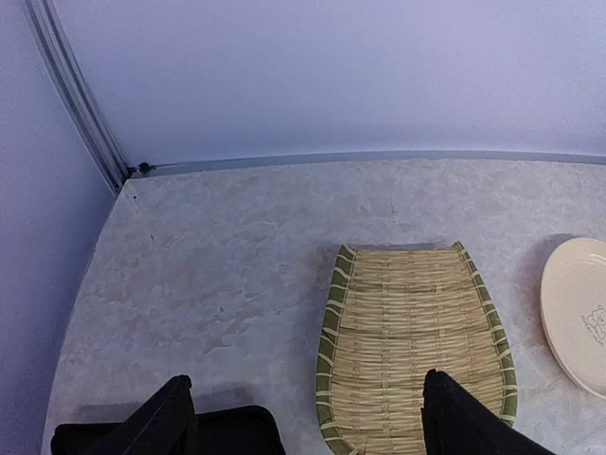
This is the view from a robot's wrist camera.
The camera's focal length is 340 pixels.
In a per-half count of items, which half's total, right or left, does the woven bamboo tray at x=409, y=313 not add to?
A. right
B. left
B. left
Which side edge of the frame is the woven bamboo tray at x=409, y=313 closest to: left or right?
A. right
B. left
A. right
